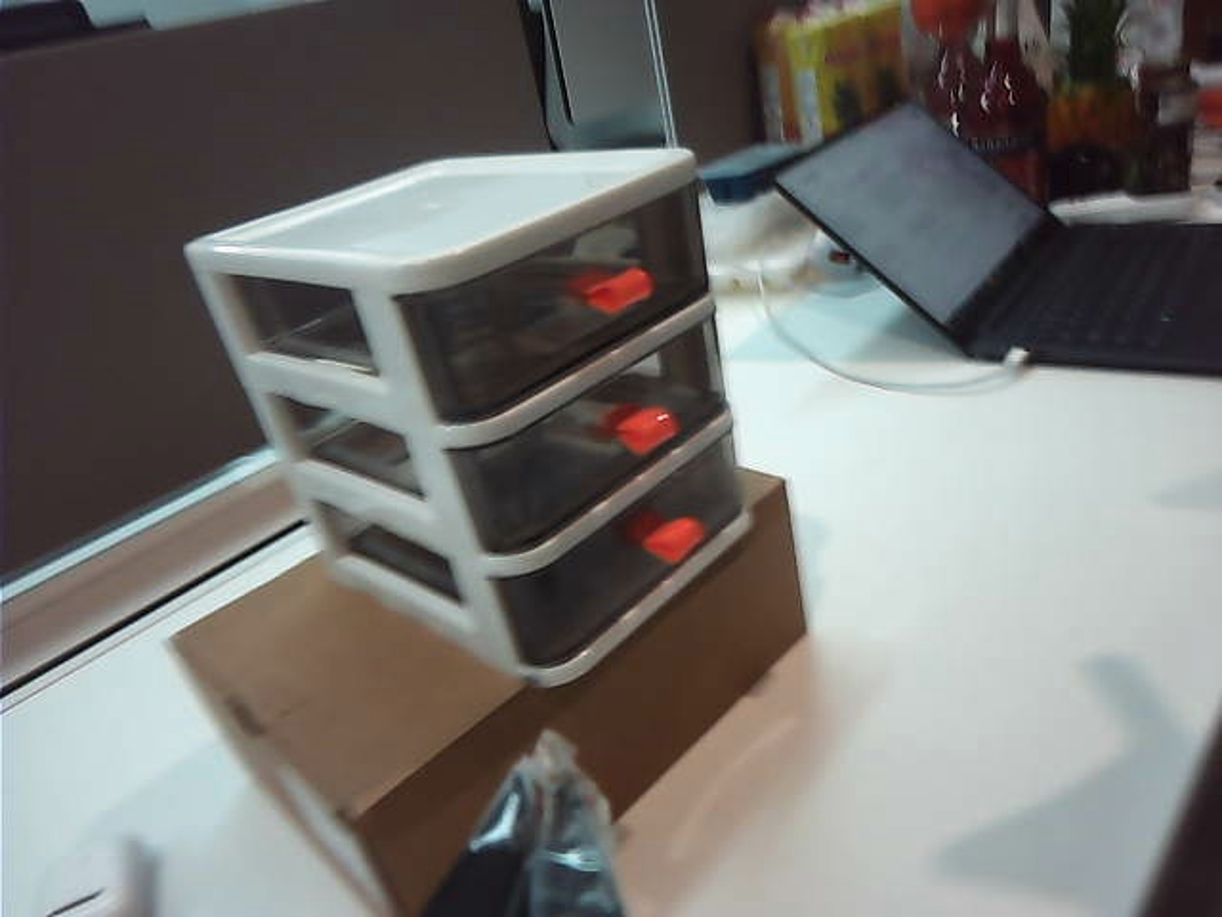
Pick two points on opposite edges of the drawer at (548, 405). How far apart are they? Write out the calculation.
True size ~ 19.4 cm
Endpoints: (292, 491), (716, 349)
Apparent size = sqrt((716 - 292)**2 + (491 - 349)**2) = 447 px
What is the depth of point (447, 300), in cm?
25.8
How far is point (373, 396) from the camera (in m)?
0.291
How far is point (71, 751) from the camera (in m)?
0.493
